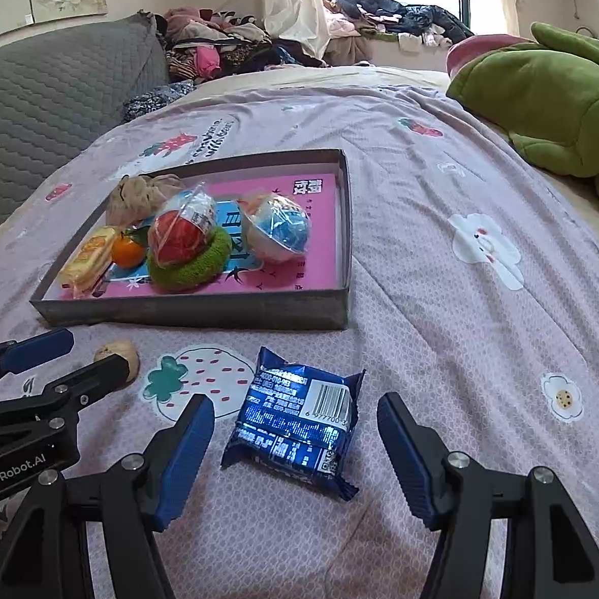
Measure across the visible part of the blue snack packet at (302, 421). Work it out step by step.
Actual size: about 5.4 cm
Opposite edges: (242, 405), (351, 435)
Size in pixels = sqrt((351 - 242)^2 + (435 - 405)^2) = 113 px
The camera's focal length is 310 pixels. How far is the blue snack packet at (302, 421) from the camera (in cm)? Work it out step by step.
Depth = focal length * actual size / size in pixels = 310 * 5.4 / 113 = 14.8 cm
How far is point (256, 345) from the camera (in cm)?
19.8
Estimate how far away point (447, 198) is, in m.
0.281
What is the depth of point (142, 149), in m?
0.504
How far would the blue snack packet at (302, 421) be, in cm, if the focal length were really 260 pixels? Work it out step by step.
Depth = focal length * actual size / size in pixels = 260 * 5.4 / 113 = 12.4 cm
